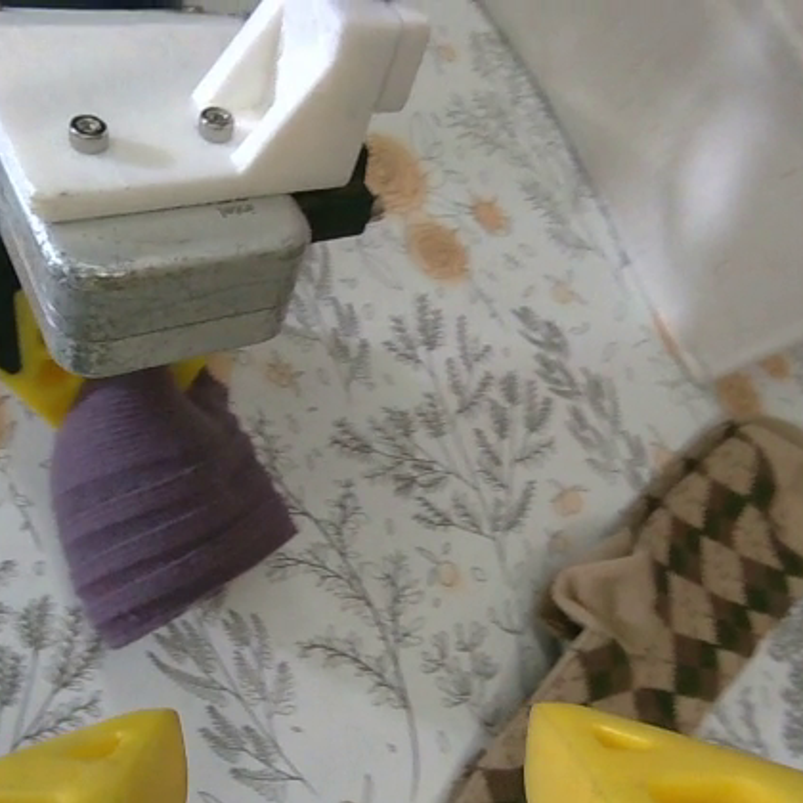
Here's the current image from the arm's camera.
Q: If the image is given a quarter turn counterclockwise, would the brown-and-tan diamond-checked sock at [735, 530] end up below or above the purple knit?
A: Above.
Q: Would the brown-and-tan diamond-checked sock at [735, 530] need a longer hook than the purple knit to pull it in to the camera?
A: Yes.
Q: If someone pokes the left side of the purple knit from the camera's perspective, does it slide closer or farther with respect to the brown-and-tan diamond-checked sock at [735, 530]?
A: Closer.
